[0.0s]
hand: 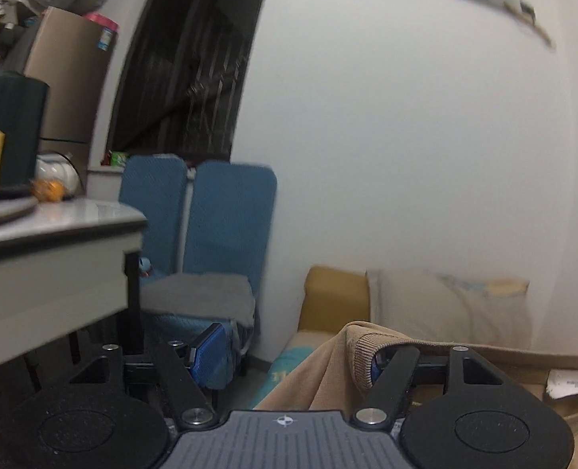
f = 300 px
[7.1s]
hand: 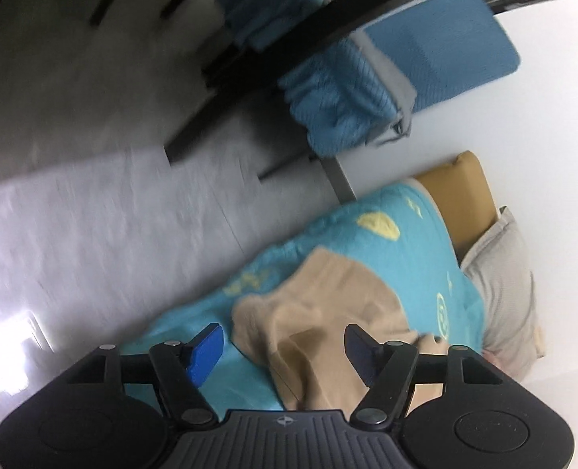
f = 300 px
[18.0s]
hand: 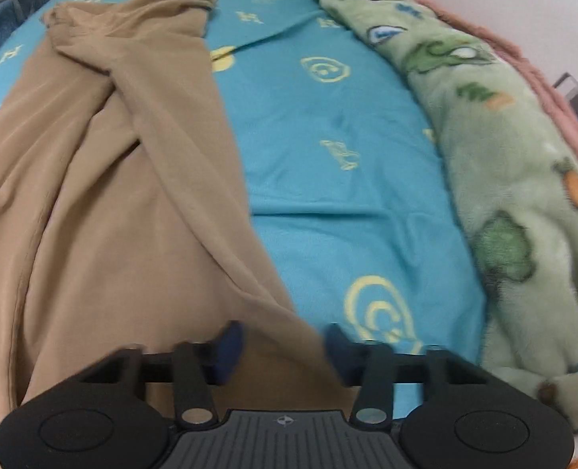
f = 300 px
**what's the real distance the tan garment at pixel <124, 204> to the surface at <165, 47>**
21.2 cm.

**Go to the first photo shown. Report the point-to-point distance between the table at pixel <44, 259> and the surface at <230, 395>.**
92.9 cm.

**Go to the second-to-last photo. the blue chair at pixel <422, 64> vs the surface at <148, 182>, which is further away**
The blue chair at pixel <422, 64>.

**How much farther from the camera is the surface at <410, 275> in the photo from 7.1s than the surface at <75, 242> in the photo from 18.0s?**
22.7 cm.

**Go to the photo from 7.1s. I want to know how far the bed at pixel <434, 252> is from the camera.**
52.2 cm.

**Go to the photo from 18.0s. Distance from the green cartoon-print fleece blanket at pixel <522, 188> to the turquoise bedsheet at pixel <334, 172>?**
18.8 cm.

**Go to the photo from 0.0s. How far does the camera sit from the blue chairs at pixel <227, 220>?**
118.7 cm.

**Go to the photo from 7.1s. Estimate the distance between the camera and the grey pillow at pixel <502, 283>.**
72.4 cm.

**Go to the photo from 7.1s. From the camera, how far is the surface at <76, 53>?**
47.1 cm.

